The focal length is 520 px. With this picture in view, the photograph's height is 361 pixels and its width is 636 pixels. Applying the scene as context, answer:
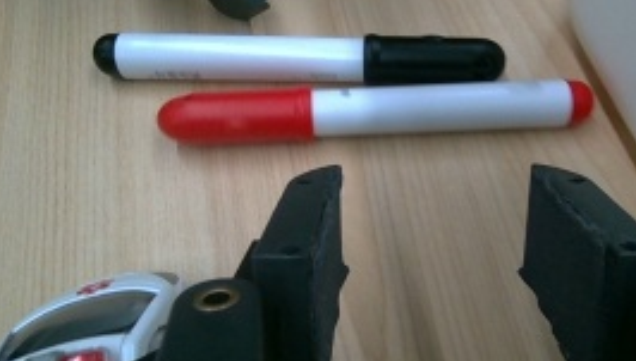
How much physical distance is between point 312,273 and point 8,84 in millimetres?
164

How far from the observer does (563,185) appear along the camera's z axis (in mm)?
86

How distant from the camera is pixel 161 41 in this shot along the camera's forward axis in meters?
0.180

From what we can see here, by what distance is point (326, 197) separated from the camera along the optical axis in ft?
0.295

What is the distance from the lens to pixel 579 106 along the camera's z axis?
15.7cm

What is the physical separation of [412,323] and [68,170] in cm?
11.6

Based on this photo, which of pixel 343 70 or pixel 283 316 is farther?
pixel 343 70

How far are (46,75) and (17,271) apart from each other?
0.071 metres

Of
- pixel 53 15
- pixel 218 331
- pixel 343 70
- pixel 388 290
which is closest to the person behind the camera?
pixel 218 331

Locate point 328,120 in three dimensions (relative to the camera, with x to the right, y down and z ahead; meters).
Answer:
(0.004, -0.019, 0.163)

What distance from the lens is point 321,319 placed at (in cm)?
7.8

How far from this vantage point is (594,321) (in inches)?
2.78

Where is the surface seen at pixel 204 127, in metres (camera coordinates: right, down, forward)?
(-0.034, -0.016, 0.164)

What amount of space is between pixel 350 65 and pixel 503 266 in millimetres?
80

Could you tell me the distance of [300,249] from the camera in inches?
2.92

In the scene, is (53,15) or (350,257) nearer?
(350,257)

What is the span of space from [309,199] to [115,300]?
2.38 inches

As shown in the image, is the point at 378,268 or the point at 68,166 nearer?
the point at 378,268

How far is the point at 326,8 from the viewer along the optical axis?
0.199 m

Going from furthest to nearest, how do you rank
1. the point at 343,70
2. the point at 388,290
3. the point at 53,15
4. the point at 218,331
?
1. the point at 53,15
2. the point at 343,70
3. the point at 388,290
4. the point at 218,331

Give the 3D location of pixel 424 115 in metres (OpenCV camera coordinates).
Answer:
(0.034, -0.020, 0.161)

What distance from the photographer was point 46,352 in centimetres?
10.6

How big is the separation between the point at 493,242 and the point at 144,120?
0.119 meters
